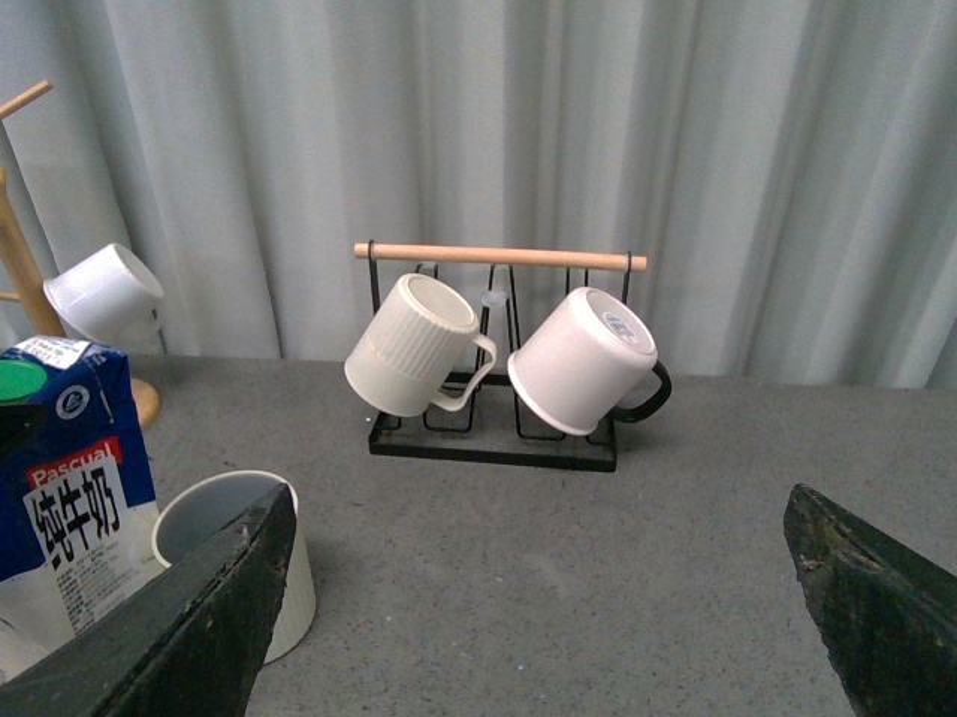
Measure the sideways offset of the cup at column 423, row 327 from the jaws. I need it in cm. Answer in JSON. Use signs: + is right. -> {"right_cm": -5.2}
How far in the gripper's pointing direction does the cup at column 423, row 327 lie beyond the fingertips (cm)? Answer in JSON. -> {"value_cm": 33.5}
